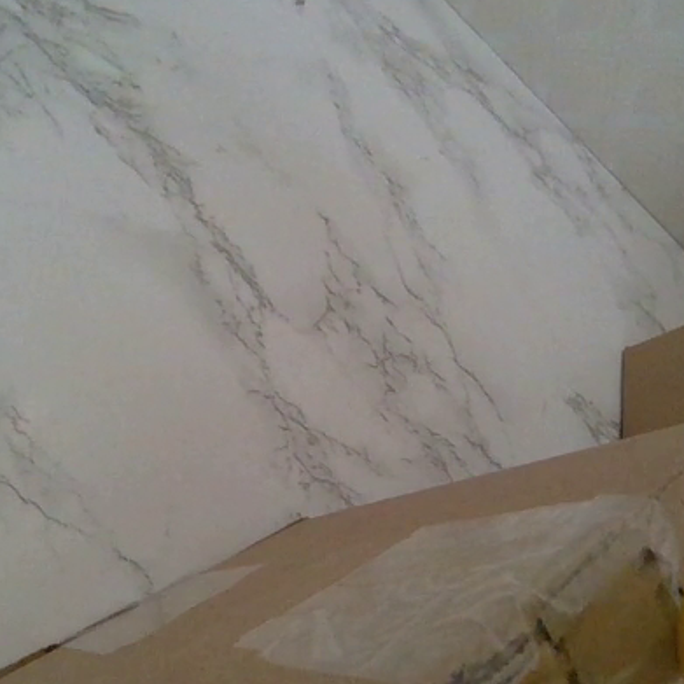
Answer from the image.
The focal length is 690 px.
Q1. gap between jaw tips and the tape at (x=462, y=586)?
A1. About 21mm straight-line.

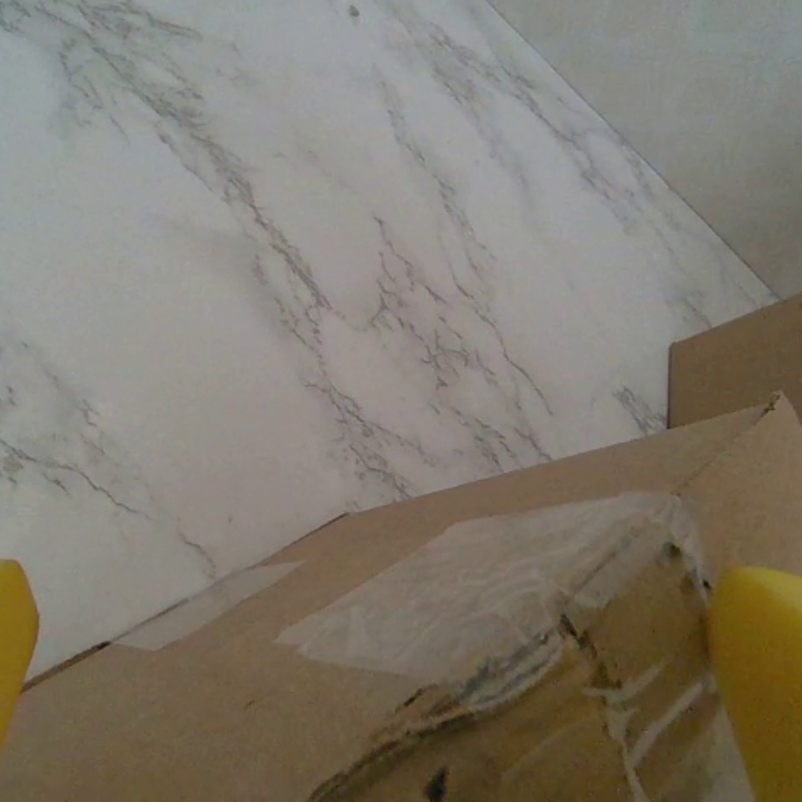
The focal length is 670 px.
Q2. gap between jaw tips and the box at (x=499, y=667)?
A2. About 24mm straight-line.

